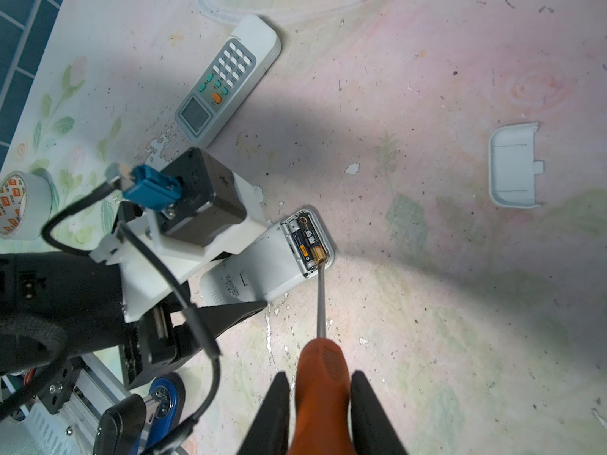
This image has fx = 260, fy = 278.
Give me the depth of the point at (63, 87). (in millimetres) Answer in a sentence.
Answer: From where the picture was taken, the point at (63, 87) is about 419 millimetres away.
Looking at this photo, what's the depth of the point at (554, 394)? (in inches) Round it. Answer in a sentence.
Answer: Looking through the camera, the point at (554, 394) is about 6 inches away.
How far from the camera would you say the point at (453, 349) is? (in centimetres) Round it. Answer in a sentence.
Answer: From the lens, the point at (453, 349) is about 18 centimetres away.
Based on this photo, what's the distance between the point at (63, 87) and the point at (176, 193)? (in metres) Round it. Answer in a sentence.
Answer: The straight-line distance between the point at (63, 87) and the point at (176, 193) is 0.47 metres.
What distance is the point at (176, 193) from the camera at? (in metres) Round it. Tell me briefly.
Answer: The depth of the point at (176, 193) is 0.11 metres.
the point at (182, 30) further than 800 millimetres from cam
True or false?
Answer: false
